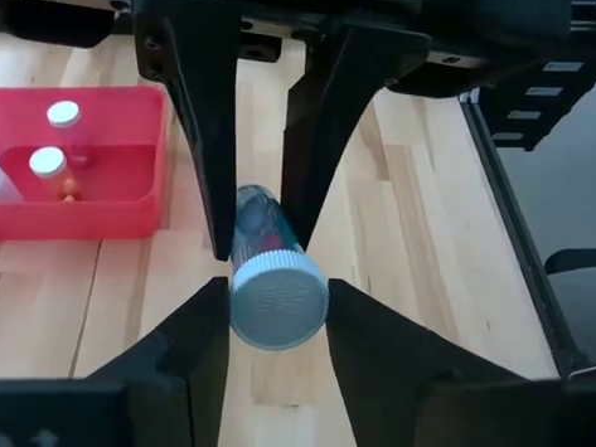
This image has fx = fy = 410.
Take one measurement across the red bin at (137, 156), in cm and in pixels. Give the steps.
Real span ≈ 12.9 cm
Edges: (36, 88), (38, 239)
Span in the image = √((38 − 36)² + (239 − 88)²) = 151 px
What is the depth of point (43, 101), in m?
0.35
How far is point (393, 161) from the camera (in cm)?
39.6
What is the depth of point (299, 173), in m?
0.13
